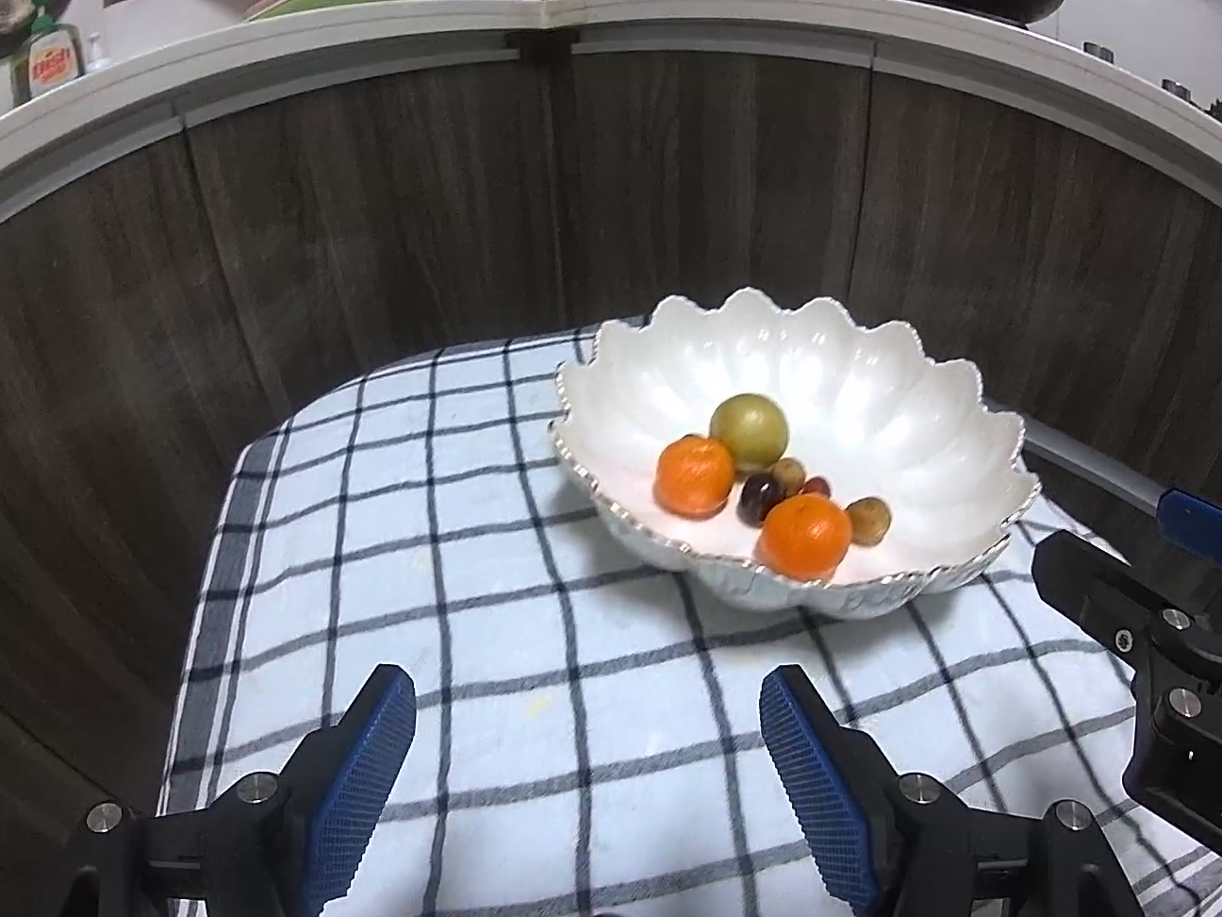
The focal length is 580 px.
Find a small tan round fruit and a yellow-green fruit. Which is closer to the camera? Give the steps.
Small tan round fruit: pixel (868, 512), depth ~ 29.1 cm
Yellow-green fruit: pixel (748, 423), depth ~ 32.2 cm
Depths: 29.1 < 32.2
Closer to the camera: small tan round fruit
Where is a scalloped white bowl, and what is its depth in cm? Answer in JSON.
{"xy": [889, 423], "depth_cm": 36.8}
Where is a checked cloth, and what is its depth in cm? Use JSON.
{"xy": [586, 763], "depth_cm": 23.2}
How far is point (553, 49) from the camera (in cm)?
52.4
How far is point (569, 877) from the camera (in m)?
0.20
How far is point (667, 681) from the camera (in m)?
0.26
